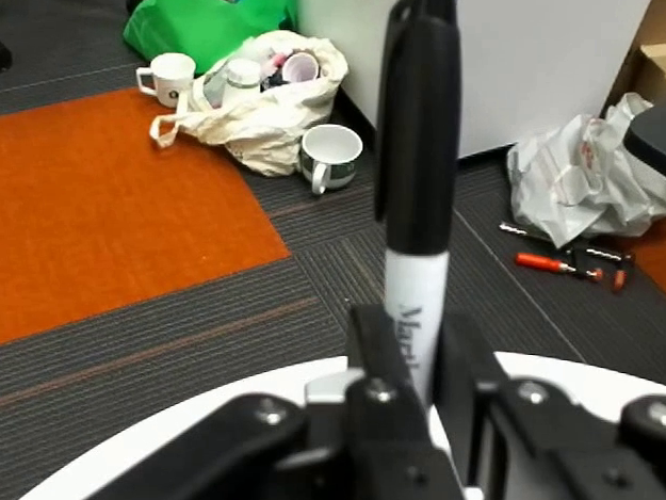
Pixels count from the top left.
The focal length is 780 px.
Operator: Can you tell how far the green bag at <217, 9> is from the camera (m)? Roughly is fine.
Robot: approx. 1.6 metres
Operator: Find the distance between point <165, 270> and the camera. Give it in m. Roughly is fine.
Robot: approx. 1.4 metres
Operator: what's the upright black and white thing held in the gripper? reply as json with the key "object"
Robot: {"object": "marker pen"}
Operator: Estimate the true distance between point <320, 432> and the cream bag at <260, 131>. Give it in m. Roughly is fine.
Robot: approx. 1.4 metres
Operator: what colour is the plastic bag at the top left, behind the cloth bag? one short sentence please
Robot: the plastic bag is bright green.
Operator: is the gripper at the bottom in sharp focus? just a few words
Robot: no, it's a bit blurry
